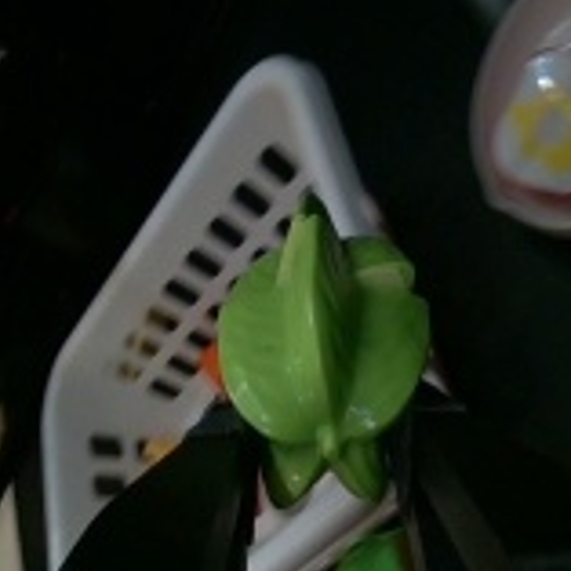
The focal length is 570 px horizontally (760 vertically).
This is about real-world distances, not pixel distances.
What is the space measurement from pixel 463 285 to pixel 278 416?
0.830 feet

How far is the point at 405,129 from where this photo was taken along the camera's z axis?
0.386 metres

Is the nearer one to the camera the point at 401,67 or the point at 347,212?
the point at 347,212

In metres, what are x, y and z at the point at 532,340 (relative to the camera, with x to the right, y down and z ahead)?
(0.126, 0.021, 0.287)

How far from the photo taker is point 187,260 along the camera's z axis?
395mm

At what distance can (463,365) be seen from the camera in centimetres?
31.1

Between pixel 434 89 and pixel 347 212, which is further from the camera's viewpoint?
pixel 434 89

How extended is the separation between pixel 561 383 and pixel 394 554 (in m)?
0.103

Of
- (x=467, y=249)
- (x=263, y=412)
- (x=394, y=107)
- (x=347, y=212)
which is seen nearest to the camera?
(x=263, y=412)

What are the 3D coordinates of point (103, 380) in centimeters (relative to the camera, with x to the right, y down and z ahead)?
(-13.3, 5.2, 41.8)

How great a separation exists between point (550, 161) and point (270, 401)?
24.1 cm

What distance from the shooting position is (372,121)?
1.345ft

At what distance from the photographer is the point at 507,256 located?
0.310 m

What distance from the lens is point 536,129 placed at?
0.964ft

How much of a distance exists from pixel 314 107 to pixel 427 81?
13.2 centimetres

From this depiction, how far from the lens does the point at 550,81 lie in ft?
0.964

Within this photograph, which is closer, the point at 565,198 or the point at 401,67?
the point at 565,198

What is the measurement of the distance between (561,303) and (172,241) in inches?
9.28

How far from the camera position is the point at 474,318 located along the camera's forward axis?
12.35 inches

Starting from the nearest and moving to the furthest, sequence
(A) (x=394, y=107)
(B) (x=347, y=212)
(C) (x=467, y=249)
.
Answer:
(B) (x=347, y=212) → (C) (x=467, y=249) → (A) (x=394, y=107)

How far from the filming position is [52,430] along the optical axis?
373 millimetres

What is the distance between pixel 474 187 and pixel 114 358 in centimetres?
26.5

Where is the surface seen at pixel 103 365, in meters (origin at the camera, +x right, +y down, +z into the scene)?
(-0.133, 0.044, 0.417)
